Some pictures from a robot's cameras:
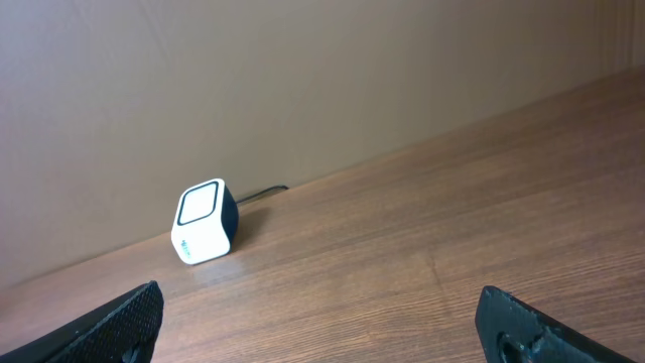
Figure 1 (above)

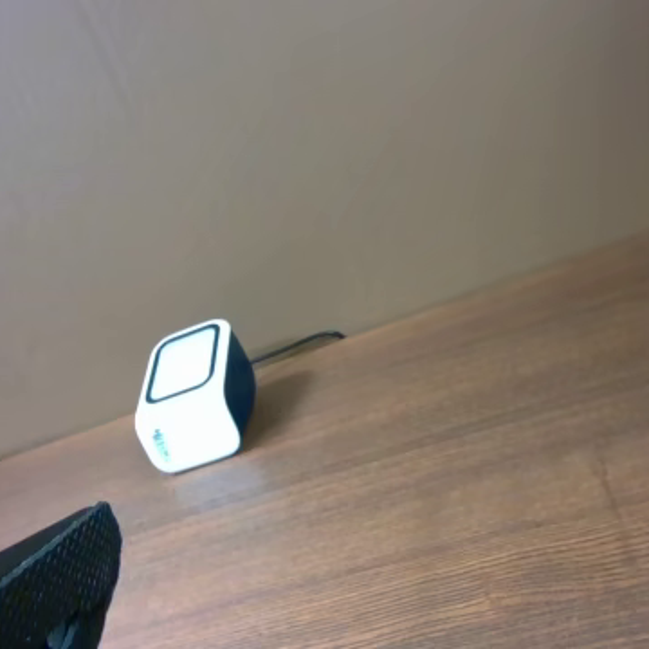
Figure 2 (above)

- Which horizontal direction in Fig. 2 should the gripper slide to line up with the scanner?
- left
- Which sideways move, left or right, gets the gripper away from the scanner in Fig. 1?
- right
